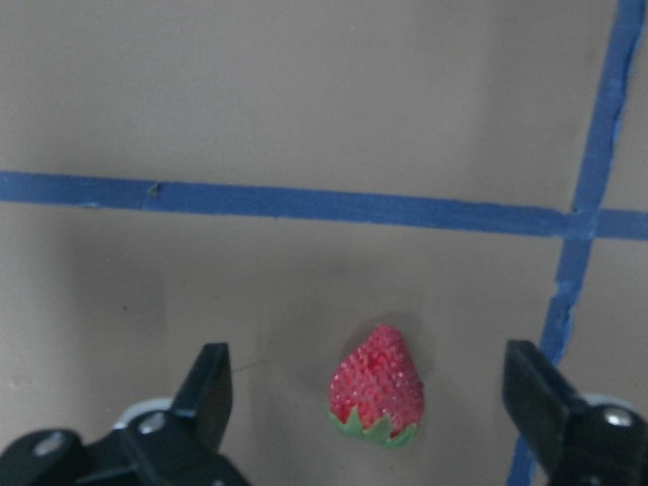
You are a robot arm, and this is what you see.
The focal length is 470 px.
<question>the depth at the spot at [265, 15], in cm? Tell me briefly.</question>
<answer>From the lens, the spot at [265, 15] is about 13.5 centimetres away.</answer>
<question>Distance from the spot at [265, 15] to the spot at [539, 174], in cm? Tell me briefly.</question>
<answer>The estimated distance from the spot at [265, 15] to the spot at [539, 174] is 9.6 centimetres.</answer>
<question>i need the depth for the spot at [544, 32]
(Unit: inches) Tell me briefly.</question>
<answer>Looking through the camera, the spot at [544, 32] is about 5.4 inches away.</answer>
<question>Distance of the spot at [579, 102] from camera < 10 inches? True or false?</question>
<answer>True</answer>
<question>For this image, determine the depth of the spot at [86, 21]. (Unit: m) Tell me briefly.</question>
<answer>The spot at [86, 21] lies at roughly 0.135 metres from the camera.</answer>
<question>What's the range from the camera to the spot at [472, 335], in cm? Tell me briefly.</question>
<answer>The camera is separated from the spot at [472, 335] by 16.6 centimetres.</answer>
